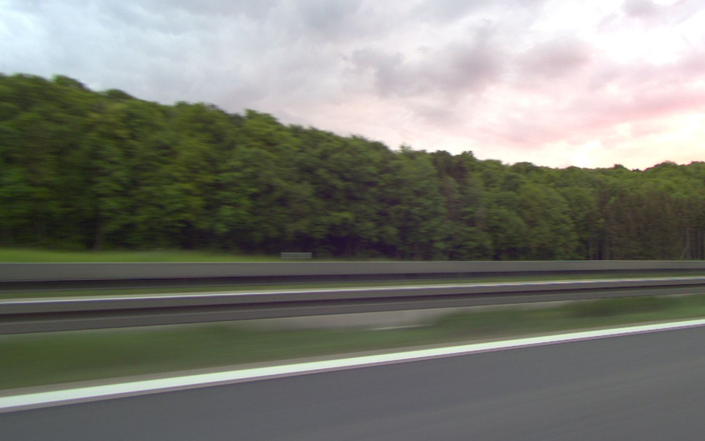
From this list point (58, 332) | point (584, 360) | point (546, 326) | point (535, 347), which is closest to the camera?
point (58, 332)

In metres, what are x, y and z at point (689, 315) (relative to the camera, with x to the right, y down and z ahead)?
(7.13, 1.93, 10.08)

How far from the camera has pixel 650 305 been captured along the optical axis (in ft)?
35.8

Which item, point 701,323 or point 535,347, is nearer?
point 535,347

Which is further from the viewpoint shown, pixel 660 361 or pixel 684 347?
pixel 684 347

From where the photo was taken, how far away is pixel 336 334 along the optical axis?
325 inches

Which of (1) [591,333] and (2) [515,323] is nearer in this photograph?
(1) [591,333]

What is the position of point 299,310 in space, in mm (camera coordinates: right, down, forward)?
(-695, 1161, 6808)

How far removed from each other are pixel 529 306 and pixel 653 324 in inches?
89.9

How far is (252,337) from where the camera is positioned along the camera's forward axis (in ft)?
23.7

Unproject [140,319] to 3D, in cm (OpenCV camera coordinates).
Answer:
(-242, 109, 598)

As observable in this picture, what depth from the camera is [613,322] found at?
30.0ft

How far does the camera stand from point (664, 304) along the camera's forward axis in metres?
11.4

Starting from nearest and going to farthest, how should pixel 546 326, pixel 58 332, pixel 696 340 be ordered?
pixel 58 332 → pixel 696 340 → pixel 546 326

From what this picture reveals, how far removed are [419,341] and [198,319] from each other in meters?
3.12

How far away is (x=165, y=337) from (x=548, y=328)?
245 inches

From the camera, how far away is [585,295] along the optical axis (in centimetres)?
938

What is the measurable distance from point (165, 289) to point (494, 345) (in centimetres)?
502

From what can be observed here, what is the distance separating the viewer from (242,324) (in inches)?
301

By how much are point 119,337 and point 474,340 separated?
5023 mm

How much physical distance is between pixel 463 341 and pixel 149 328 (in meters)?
4.30

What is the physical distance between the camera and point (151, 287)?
8.01m

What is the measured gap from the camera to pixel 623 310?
1067 centimetres
